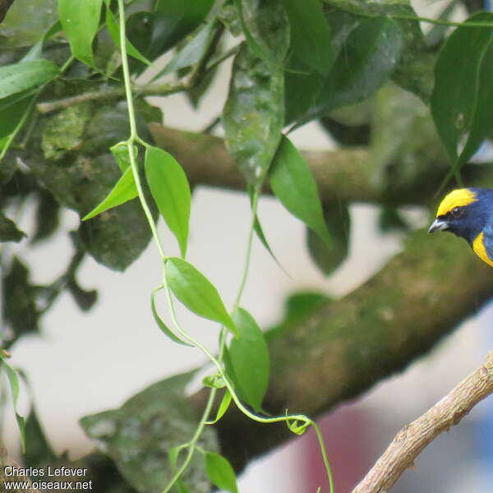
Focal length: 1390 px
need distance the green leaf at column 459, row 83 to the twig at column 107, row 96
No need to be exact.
18 centimeters.
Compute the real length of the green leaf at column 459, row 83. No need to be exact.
8 centimeters.
